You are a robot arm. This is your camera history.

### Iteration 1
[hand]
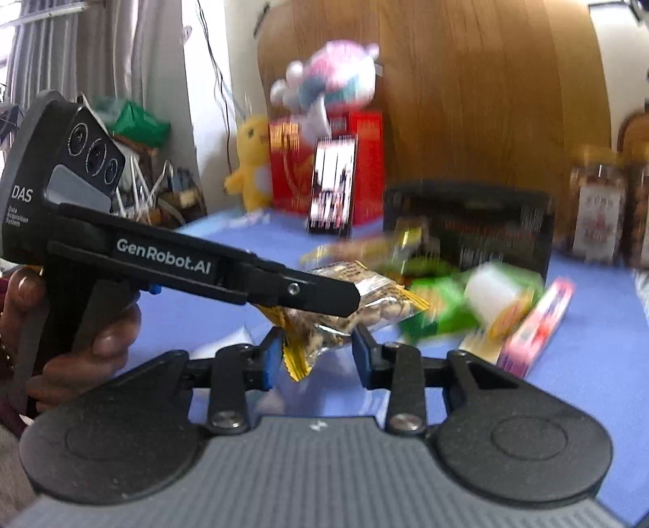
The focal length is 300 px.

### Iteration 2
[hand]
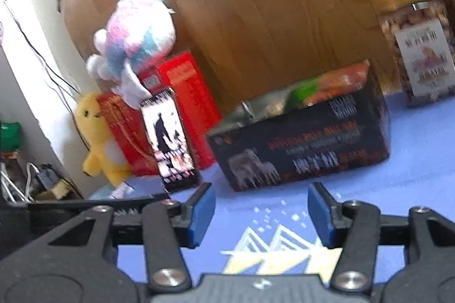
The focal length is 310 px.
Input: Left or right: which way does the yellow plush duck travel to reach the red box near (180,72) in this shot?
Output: Right.
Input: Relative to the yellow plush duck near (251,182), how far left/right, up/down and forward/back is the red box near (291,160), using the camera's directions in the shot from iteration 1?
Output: Right: 9.3cm / up: 1.9cm / back: 8.3cm.
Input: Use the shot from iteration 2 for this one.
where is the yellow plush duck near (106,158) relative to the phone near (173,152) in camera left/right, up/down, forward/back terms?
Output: Left: 19.8cm / down: 3.5cm / forward: 14.3cm.
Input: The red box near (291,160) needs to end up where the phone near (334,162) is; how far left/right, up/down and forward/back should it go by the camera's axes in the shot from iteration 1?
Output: Right: 7.3cm / down: 3.5cm / back: 9.3cm.
